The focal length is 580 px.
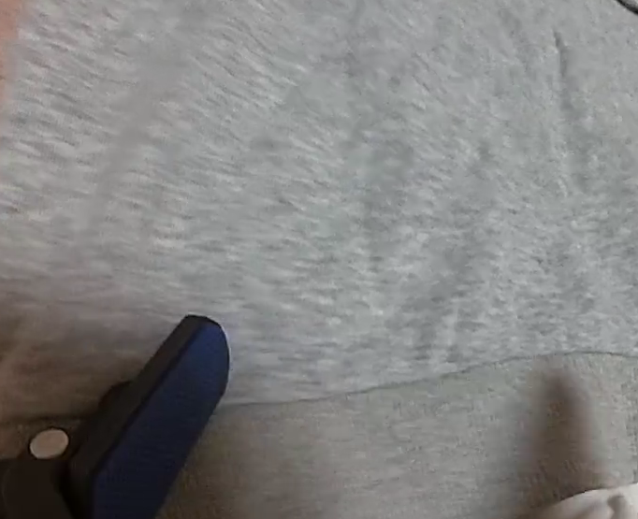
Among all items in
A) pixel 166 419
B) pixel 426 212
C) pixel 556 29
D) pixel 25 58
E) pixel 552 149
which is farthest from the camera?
pixel 556 29

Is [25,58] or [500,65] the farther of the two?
[500,65]

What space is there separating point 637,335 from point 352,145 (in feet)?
0.353

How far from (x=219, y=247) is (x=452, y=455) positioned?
0.070m

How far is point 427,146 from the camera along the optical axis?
16.5 cm

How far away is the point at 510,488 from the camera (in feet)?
0.405

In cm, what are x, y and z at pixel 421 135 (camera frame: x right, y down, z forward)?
(3.0, -3.7, 16.7)

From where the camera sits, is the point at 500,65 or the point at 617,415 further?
the point at 500,65

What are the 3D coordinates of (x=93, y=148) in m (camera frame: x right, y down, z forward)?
(-0.055, -0.024, 0.128)

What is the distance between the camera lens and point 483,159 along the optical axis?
17.2 cm

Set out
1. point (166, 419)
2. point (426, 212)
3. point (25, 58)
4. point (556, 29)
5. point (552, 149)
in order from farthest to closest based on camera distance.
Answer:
point (556, 29), point (552, 149), point (426, 212), point (25, 58), point (166, 419)

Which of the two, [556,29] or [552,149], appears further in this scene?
[556,29]

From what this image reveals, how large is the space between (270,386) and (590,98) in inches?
6.68

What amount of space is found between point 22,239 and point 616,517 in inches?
6.02

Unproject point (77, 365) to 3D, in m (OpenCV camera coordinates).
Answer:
(-0.048, 0.022, 0.104)

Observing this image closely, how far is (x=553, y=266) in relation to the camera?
0.535ft

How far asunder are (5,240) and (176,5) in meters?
0.085

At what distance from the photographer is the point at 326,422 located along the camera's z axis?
0.395ft

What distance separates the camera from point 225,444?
0.357 feet

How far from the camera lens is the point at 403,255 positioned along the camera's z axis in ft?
0.484

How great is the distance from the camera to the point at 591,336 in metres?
0.154

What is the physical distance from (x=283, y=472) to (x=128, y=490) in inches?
1.48

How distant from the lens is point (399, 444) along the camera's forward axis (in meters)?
0.123
